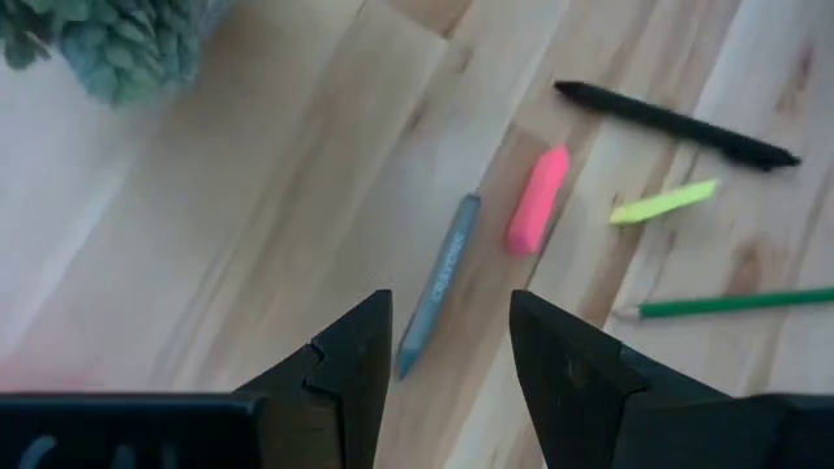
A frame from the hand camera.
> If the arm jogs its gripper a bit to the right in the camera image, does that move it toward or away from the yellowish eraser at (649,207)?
Toward
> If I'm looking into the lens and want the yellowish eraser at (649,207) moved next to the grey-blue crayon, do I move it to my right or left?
Right
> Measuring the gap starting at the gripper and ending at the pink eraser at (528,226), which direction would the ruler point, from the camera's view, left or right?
Right
